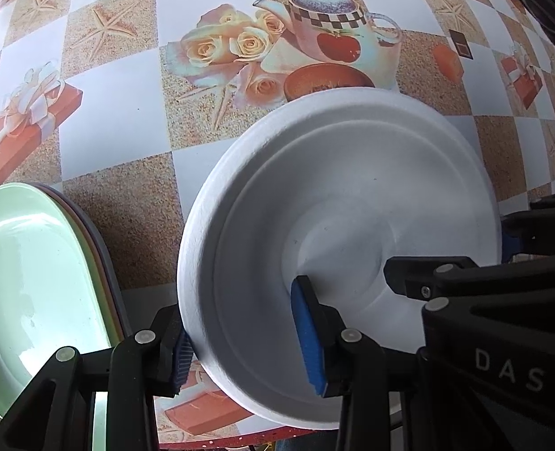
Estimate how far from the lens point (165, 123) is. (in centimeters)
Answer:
13.5 centimeters.
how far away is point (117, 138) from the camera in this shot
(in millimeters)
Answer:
131 millimeters.
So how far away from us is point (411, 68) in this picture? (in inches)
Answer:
5.9 inches.
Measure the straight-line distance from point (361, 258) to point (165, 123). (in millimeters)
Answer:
123 millimeters.
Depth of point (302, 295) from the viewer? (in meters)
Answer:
0.103 meters.
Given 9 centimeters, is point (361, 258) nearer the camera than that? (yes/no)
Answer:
No.
